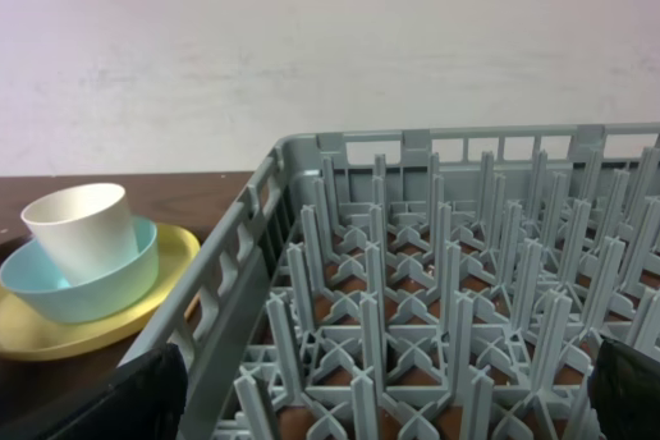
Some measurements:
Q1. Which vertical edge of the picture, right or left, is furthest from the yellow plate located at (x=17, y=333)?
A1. right

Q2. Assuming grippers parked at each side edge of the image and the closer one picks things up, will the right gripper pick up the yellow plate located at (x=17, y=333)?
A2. no

